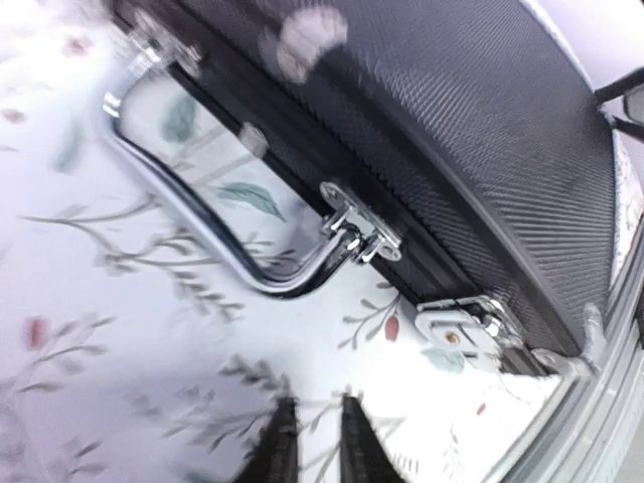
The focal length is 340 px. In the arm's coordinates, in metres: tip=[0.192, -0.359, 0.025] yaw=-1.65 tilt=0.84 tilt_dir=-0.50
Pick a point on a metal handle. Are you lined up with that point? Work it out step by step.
Metal handle: pixel (153, 55)
Spot straight below the gripper: (296, 399)
Error right in the image: about -0.064 m
Error up in the image: about 0.111 m
Image right, in the arm's axes = (cos(yaw), sin(yaw)) = (cos(-1.65), sin(-1.65)) = (-0.079, -0.997)
Image up, in the arm's axes = (-sin(yaw), cos(yaw)) = (0.997, -0.079)
Move = error right * image right + error up * image up = -0.064 * (-0.079, -0.997) + 0.111 * (0.997, -0.079) = (0.116, 0.055) m
Target = tip + move = (0.192, -0.359) + (0.116, 0.055) = (0.308, -0.304) m
Length of the move = sqrt(0.116^2 + 0.055^2) = 0.128 m
Lined up (within 0.02 m)? 0.128 >= 0.02, so no
